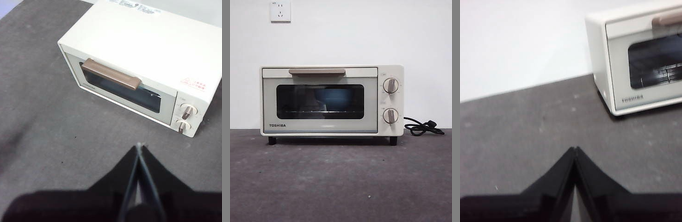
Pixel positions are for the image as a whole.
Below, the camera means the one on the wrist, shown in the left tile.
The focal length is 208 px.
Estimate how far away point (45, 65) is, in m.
0.704
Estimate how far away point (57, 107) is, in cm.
62.3
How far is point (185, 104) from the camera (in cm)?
42.4
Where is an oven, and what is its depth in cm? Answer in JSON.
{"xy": [150, 64], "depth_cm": 42.8}
